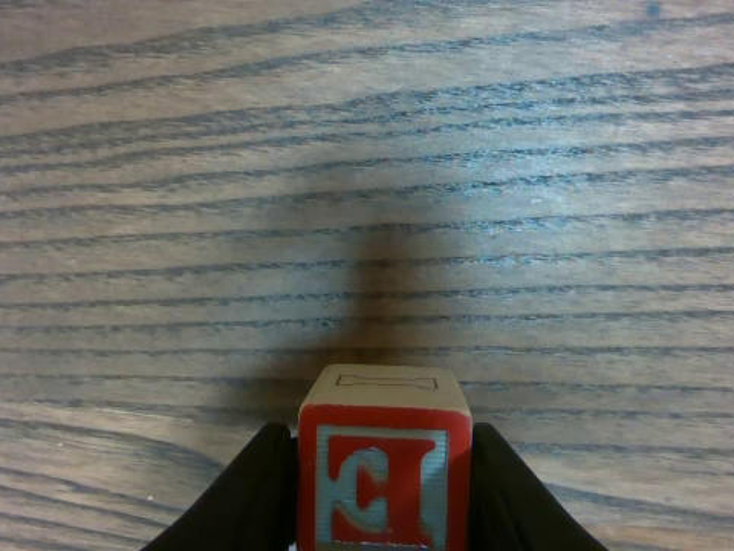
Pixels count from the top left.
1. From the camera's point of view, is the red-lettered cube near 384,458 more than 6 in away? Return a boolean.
false
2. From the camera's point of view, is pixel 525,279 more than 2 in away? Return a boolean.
true
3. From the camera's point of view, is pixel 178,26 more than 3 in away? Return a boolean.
true
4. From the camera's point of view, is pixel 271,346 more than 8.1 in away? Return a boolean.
false
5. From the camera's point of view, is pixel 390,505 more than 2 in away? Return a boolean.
true
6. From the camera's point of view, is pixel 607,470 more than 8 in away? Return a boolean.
false
